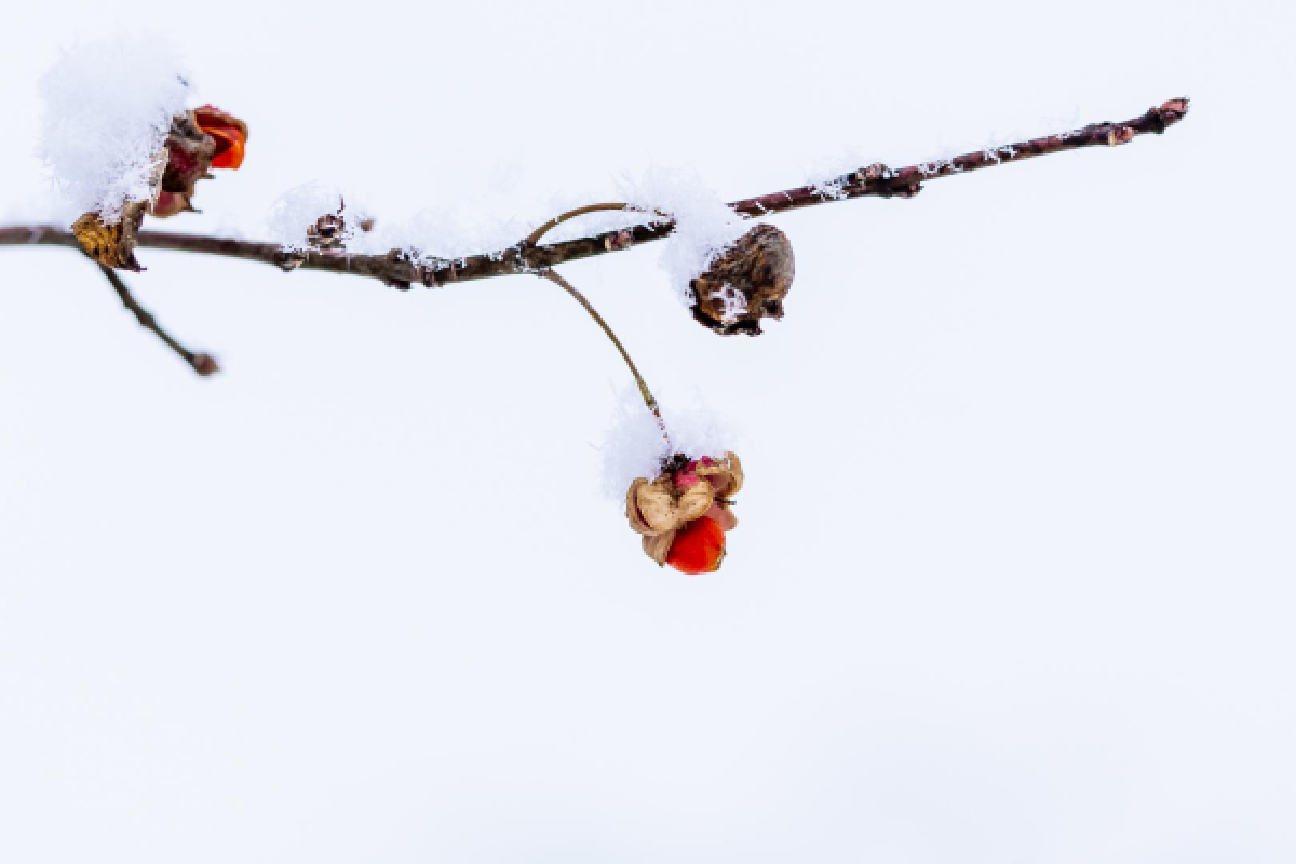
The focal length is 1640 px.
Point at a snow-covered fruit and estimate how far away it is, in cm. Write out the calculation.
Location: (167, 184)
Opposite edges: (93, 258), (236, 117)
Span in the image = √((236 − 93)² + (258 − 117)²) = 201 px
Real span ≈ 1.5 cm
Depth = focal length × real span / span in the image = 1640 × 1.5 / 201 = 12.2 cm
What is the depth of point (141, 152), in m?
0.118
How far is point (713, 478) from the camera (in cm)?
13.9
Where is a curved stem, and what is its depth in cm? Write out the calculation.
Location: (614, 342)
Opposite edges: (547, 268), (668, 443)
Span in the image = √((668 − 547)² + (443 − 268)²) = 213 px
Real span ≈ 1.7 cm
Depth = focal length × real span / span in the image = 1640 × 1.7 / 213 = 13.1 cm
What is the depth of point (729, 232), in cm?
11.3
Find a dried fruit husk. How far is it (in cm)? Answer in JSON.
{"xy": [746, 284], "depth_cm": 11.5}
